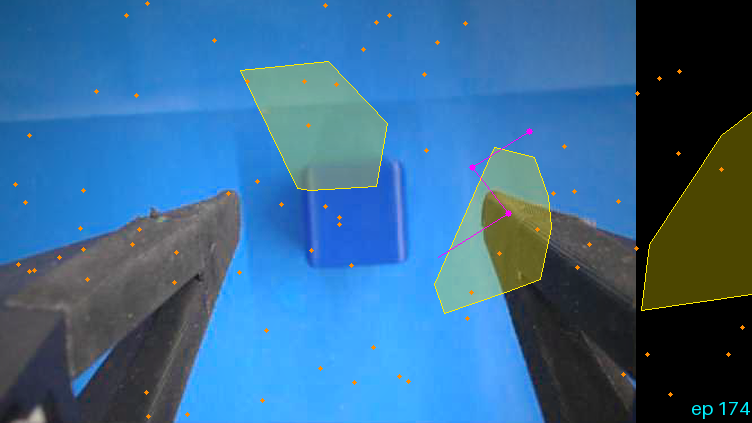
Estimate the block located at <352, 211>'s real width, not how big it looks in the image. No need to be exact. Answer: 39 mm
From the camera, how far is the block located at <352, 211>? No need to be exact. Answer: 280 mm
